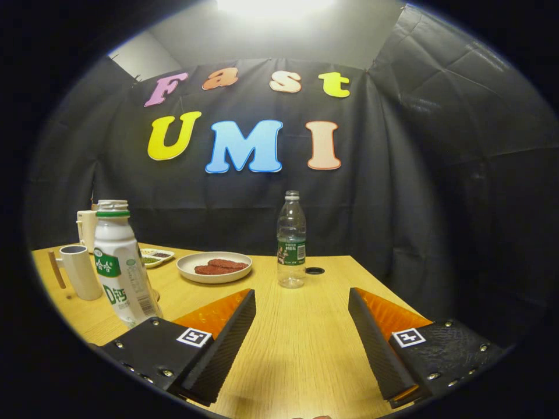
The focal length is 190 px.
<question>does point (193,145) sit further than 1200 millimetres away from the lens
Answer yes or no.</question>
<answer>no</answer>
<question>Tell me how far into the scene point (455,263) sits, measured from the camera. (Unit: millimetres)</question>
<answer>~377 millimetres</answer>
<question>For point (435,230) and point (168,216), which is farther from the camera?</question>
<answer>point (168,216)</answer>
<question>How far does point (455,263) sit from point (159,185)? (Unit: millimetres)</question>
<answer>~1298 millimetres</answer>
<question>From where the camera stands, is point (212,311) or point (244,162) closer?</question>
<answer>point (212,311)</answer>
